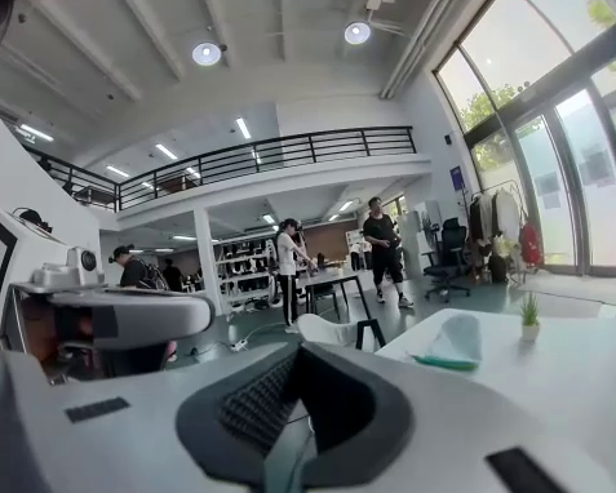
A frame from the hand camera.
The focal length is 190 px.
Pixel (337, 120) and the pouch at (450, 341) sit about 16.0 feet from each other.
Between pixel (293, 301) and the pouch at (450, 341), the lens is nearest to the pouch at (450, 341).
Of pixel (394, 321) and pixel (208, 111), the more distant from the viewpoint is pixel (208, 111).
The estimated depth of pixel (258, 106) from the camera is 13.0 feet.
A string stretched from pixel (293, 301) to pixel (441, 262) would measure 7.9 feet.
